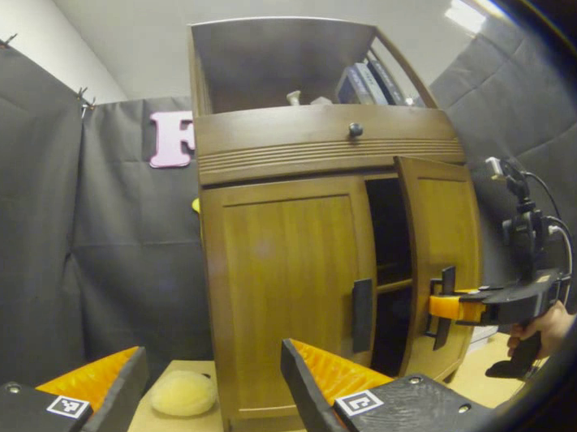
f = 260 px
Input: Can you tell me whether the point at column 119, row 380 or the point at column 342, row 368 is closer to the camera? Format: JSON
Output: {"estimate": "point at column 119, row 380"}
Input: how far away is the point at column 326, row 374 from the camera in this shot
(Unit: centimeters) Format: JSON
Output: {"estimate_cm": 9.5}
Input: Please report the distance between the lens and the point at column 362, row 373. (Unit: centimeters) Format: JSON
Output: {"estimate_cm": 9.3}
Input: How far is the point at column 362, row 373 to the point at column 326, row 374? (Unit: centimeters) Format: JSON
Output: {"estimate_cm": 1.6}
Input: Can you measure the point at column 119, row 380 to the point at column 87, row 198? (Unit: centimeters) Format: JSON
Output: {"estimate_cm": 101.7}
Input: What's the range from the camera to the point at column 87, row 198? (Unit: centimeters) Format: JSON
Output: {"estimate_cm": 78.4}
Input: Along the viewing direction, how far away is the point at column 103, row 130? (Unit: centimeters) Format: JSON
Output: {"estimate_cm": 84.4}
